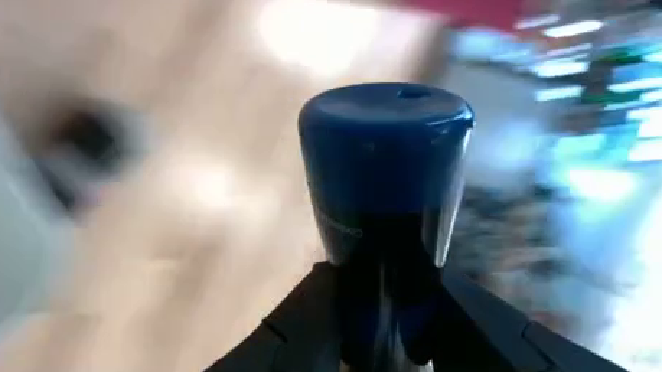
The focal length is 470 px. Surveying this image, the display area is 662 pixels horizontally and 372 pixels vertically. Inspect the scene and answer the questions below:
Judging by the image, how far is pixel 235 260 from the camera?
405 mm

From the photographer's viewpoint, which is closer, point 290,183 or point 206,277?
point 206,277

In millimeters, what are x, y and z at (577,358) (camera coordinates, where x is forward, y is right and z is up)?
(61, 34, -23)

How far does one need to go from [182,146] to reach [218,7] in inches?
3.55

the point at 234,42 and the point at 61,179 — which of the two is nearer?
the point at 61,179

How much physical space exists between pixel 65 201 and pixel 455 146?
0.699ft

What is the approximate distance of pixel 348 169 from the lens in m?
0.082

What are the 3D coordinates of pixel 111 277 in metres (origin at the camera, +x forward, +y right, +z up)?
(0.300, -0.139, -0.058)

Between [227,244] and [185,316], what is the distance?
0.066 metres

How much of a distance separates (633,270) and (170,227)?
3182mm

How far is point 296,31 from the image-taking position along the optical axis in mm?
369

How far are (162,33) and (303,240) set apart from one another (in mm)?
271

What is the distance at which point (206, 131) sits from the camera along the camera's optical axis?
0.327m

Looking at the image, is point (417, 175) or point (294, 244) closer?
point (417, 175)

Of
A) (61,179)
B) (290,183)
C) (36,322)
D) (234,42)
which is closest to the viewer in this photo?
(61,179)

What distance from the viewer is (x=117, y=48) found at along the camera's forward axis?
254 millimetres

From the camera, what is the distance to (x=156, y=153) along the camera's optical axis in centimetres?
29.7

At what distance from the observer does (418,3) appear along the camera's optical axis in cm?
48.9

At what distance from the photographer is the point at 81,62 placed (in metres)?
0.240

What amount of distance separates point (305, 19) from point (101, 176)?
8.30 inches

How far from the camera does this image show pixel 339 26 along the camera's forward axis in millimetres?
415

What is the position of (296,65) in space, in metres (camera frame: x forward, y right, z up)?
(0.384, -0.027, 0.097)

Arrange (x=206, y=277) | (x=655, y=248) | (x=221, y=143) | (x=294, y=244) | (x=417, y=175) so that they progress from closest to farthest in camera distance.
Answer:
1. (x=417, y=175)
2. (x=221, y=143)
3. (x=206, y=277)
4. (x=294, y=244)
5. (x=655, y=248)
